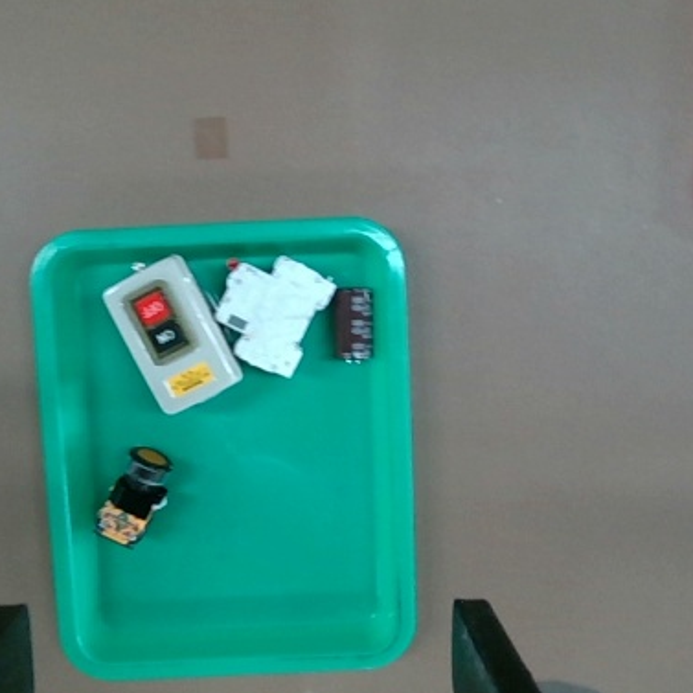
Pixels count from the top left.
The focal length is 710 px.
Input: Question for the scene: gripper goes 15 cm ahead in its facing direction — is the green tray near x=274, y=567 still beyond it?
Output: Yes
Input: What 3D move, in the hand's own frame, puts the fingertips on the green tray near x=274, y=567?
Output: 0.3 cm to the left / 14.1 cm down / 37.2 cm forward
